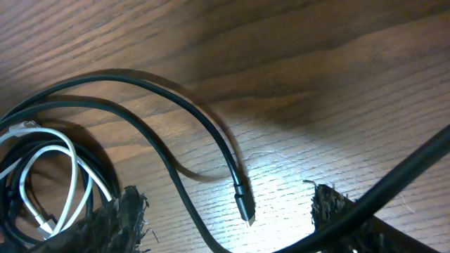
The distance from the fingertips to the small plug @ x=242, y=196 is 5 centimetres.
